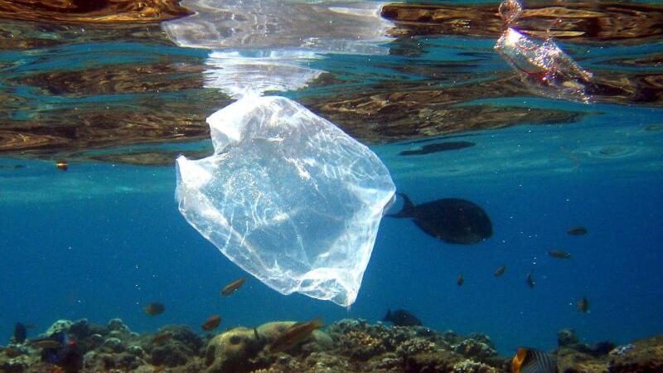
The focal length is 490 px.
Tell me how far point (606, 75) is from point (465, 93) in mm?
3368

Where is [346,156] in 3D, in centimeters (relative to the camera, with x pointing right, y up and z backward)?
(19, 38, -619)

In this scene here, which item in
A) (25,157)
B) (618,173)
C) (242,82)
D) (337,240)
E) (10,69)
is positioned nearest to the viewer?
(337,240)

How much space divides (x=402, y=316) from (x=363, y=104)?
5958mm

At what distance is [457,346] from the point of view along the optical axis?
9.91 meters

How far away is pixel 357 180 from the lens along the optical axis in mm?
5996

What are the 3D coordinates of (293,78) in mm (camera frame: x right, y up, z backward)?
(-905, 2597, -11703)

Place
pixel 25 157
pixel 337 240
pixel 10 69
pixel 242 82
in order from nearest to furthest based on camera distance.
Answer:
pixel 337 240 < pixel 10 69 < pixel 242 82 < pixel 25 157

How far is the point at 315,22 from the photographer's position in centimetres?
851

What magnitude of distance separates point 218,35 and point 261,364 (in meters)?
6.13

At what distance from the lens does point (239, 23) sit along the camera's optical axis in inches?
332

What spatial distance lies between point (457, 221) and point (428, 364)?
17.8 feet

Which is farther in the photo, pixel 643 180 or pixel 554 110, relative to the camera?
pixel 643 180

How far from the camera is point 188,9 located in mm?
7719

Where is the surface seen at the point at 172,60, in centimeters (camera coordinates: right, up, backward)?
(-325, 259, -998)

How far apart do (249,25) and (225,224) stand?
4.54m

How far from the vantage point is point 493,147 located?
22.7m

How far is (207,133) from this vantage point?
16.8 m

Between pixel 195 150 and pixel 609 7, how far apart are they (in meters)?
15.3

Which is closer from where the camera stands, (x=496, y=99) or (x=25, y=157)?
(x=496, y=99)

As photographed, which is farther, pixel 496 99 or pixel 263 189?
pixel 496 99

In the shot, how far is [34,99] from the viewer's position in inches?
478

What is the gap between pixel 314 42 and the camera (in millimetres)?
9445
